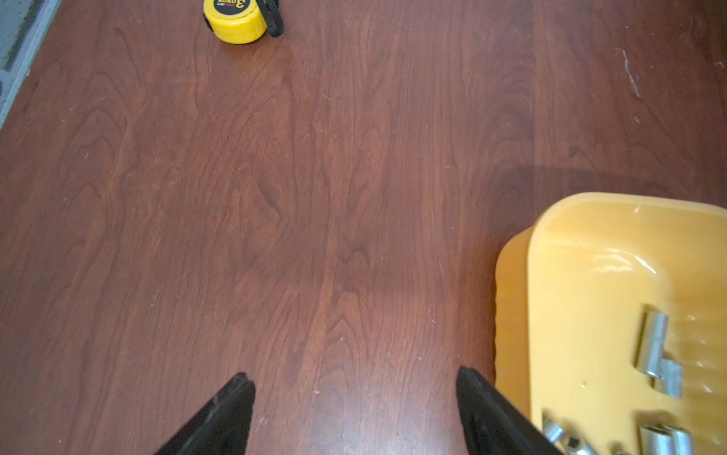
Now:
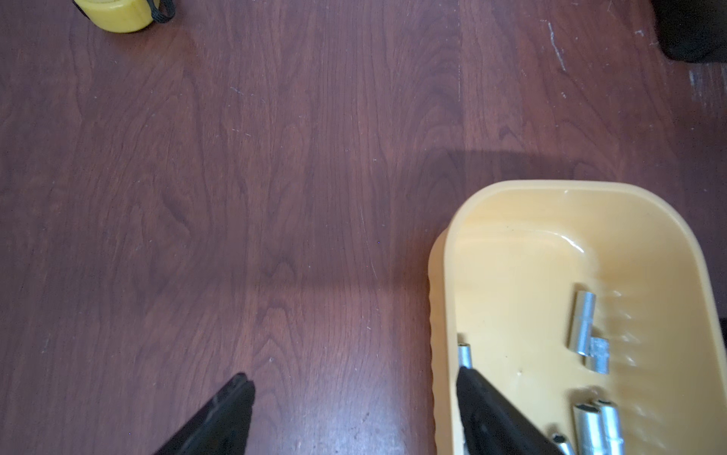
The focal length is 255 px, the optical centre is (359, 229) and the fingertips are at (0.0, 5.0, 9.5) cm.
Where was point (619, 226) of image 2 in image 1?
[700, 249]
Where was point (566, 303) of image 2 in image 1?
[634, 322]
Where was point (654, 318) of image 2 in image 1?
out of view
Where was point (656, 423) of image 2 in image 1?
out of view
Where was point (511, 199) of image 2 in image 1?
[591, 211]
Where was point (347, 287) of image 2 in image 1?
[415, 281]
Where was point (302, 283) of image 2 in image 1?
[374, 273]
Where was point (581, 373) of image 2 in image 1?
[649, 395]
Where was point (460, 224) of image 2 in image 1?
[542, 230]
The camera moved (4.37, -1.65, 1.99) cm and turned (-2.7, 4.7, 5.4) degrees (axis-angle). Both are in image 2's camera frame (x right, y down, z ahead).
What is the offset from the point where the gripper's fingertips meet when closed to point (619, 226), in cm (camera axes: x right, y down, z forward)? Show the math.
Match in image 1: (700, 249)
Lens distortion: small
Without the rotation = (700, 249) rotated by (2.7, -4.7, -5.4) degrees = (647, 207)
Parallax in x = 647 - 619 = 28 px
Pixels from centre = 647 - 359 = 288 px
Depth = (focal length * move right - pixels from centre * move ahead) / parallax = (255 * 4.37 - 288 * 1.99) / 28 = (1114.35 - 573.12) / 28 = 541.23 / 28 = 19.3 cm
Right of the camera = (x - centre x) * depth / focal length = (619 - 359) * 19.3 / 255 = 19.7 cm
Down from the camera = (y - centre y) * depth / focal length = (226 - 229) * 19.3 / 255 = -0.2 cm
Offset = (right, down, depth) - fingertips = (19.7, -0.2, 19.3) - (0.0, 5.0, 9.5) = (19.7, -5.2, 9.8) cm
Between the fingers? no
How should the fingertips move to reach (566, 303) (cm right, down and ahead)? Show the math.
Match in image 1: (634, 322)
Lens distortion: small
Without the rotation = (634, 322) rotated by (2.7, -4.7, -5.4) degrees = (595, 279)
Parallax in x = 595 - 566 = 29 px
Pixels from centre = 595 - 359 = 236 px
Depth = (focal length * move right - pixels from centre * move ahead) / parallax = (255 * 4.37 - 236 * 1.99) / 29 = (1114.35 - 469.64) / 29 = 644.71 / 29 = 22.2 cm
Right of the camera ~ 18.1 cm
Down from the camera ~ 6.0 cm
Offset = (right, down, depth) - fingertips = (18.1, 6.0, 22.2) - (0.0, 5.0, 9.5) = (18.1, 1.0, 12.7) cm
Between the fingers? no
